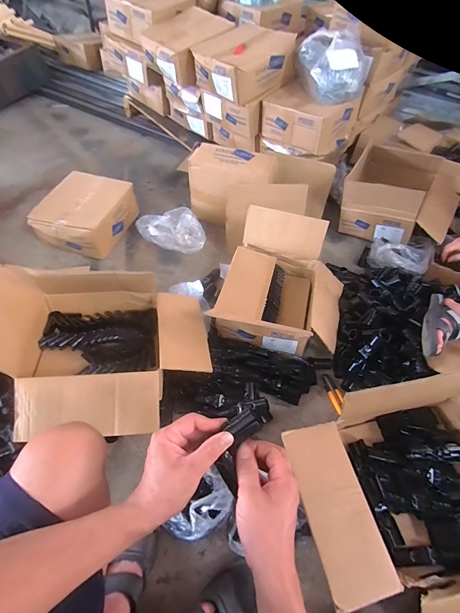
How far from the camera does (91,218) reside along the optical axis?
114.7 centimetres

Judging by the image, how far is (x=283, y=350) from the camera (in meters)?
0.950

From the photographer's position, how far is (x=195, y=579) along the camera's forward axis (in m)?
0.672

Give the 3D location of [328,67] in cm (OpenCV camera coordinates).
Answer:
(36.4, -87.9, 116.7)

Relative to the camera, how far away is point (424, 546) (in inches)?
25.94

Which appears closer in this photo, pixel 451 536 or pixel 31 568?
pixel 31 568

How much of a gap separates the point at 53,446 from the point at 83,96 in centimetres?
244.5

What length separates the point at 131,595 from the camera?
1.970 ft

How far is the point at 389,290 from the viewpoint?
3.366ft

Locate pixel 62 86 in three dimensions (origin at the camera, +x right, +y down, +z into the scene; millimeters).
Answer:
(-1131, -1487, 2145)

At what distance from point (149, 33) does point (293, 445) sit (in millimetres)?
1699

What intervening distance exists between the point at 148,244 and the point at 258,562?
3.650ft

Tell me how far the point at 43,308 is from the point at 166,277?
413 mm

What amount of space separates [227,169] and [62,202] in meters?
0.622

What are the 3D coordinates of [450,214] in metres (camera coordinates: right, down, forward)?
(0.889, -0.370, 1.280)

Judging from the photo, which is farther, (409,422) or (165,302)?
(165,302)

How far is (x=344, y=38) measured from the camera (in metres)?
1.202

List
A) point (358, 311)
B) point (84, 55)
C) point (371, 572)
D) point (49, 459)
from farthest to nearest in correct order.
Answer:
point (84, 55)
point (358, 311)
point (371, 572)
point (49, 459)

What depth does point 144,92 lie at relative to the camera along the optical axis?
5.344 feet

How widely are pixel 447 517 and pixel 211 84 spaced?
159.3 centimetres

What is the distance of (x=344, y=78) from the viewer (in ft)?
3.842

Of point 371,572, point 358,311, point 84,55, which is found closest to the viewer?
point 371,572

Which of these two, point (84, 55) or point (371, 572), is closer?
point (371, 572)
